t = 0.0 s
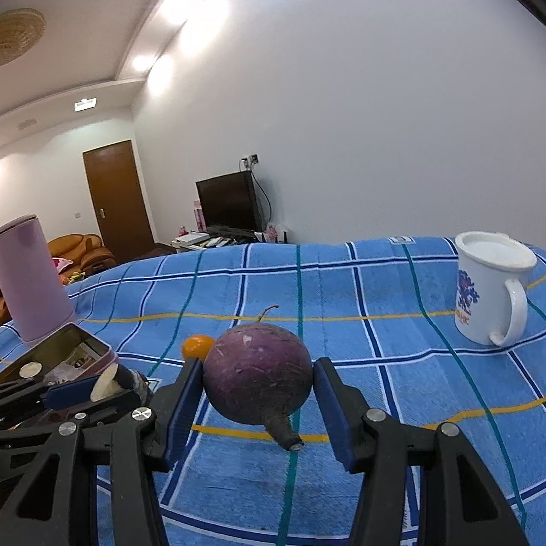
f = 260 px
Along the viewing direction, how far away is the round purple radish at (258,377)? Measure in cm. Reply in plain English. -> Maybe 10.0 cm.
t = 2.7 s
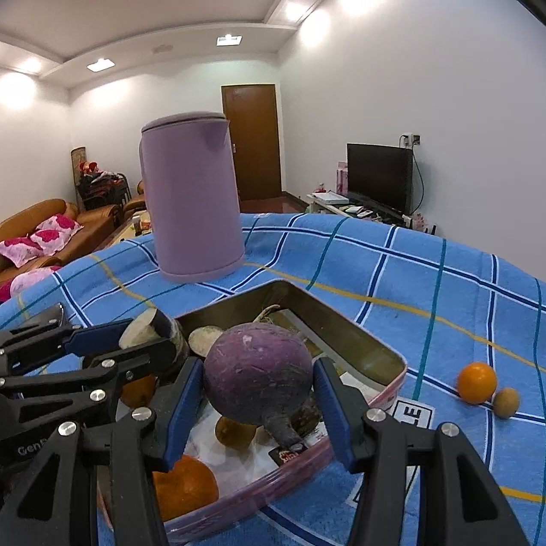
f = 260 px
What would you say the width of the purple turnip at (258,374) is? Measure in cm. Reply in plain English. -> My estimate is 4.6 cm.
